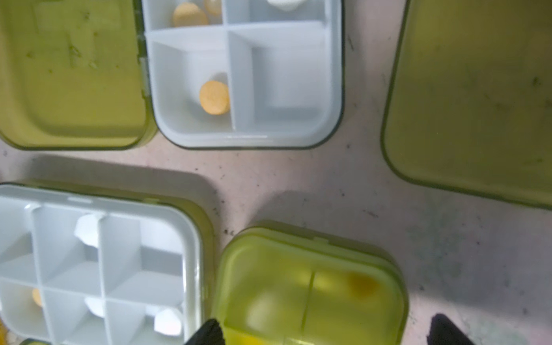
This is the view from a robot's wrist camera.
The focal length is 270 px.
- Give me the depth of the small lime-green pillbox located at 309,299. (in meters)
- approx. 0.098 m
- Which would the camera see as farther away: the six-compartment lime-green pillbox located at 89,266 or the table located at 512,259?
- the six-compartment lime-green pillbox
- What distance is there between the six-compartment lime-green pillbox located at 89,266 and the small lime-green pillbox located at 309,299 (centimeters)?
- approx. 10.6 cm
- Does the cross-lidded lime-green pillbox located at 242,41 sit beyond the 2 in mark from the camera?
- yes
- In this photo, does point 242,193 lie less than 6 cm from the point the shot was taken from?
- no
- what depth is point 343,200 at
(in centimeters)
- approx. 10.5 cm
